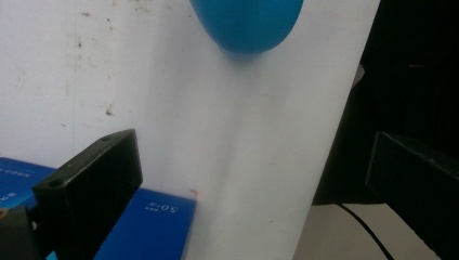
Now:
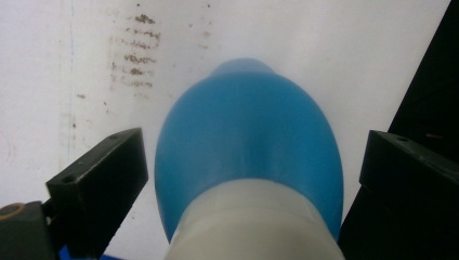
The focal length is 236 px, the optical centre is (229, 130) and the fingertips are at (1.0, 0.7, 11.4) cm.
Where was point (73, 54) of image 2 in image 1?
out of view
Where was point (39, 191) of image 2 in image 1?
[47, 116]
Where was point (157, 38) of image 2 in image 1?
out of view
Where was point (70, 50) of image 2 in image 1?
out of view
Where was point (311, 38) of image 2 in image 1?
out of view
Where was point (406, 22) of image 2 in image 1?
out of view
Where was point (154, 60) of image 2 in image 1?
out of view
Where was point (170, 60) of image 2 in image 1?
out of view
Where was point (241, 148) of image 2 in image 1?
out of view
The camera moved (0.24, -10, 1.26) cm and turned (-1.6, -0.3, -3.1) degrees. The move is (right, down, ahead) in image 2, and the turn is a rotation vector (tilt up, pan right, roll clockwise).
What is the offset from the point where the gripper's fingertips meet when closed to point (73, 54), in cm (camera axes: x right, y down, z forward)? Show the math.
In image 1: out of view, so can't triangulate
Depth ≈ 21.1 cm
Right of the camera ≈ -14.2 cm
Down from the camera ≈ -6.8 cm
Offset = (right, down, depth) − fingertips = (-14.2, -6.8, 21.1) − (1.0, 0.7, 11.4) = (-15.2, -7.5, 9.7) cm
If I closed now, would that point be between the fingertips? no
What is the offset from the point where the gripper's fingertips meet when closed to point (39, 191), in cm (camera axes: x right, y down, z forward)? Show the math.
In image 1: (47, 116)
Lens distortion: small
Without the rotation = (47, 116) rotated by (1.6, 0.3, 3.1) degrees = (50, 100)
Parallax in y = 100 − 191 = -91 px
Pixels from centre = 100 − 130 = -30 px
Depth = (focal length × move down − pixels from centre × move ahead) ÷ parallax = (236 × (-10) − (-30) × 1.26) ÷ (-91) = (-2360 − (-37.8)) ÷ (-91) = -2322.2 ÷ (-91) = 25.5 cm
Right of the camera ≈ -20.8 cm
Down from the camera ≈ 6.7 cm
Offset = (right, down, depth) − fingertips = (-20.8, 6.7, 25.5) − (1.0, 0.7, 11.4) = (-21.8, 6.0, 14.1) cm
If I closed now, would that point be between the fingertips? no
